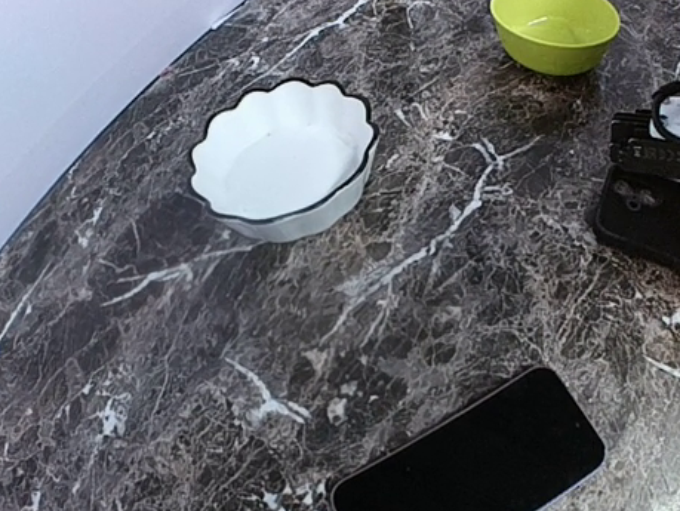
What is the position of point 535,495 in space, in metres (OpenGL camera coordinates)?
(0.105, -0.126, -0.236)

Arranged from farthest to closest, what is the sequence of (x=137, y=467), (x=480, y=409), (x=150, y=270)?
(x=150, y=270) > (x=137, y=467) > (x=480, y=409)

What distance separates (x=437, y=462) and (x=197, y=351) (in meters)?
0.173

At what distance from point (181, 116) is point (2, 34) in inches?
7.91

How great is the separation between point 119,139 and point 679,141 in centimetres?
47.2

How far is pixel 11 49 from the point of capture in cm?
38.9

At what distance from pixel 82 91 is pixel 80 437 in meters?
0.356

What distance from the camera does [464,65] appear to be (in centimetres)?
42.8

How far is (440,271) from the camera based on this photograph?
0.325 m

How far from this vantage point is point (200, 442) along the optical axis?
0.295 metres

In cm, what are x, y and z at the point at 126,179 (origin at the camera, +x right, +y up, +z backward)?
(-19.5, 7.1, -43.6)

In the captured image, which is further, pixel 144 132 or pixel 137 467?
pixel 144 132

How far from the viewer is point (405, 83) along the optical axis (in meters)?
0.428

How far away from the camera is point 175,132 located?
456 millimetres

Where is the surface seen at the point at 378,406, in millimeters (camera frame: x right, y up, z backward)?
(23, -88, -287)

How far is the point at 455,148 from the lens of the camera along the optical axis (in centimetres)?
37.8

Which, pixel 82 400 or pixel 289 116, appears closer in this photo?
pixel 82 400

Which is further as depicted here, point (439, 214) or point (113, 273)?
point (113, 273)

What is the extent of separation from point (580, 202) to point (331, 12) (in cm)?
34.2

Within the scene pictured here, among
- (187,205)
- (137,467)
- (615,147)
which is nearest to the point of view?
(615,147)

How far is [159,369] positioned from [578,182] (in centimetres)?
32.5

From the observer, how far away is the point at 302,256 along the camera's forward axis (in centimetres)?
35.2

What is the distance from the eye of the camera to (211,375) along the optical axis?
31.8cm
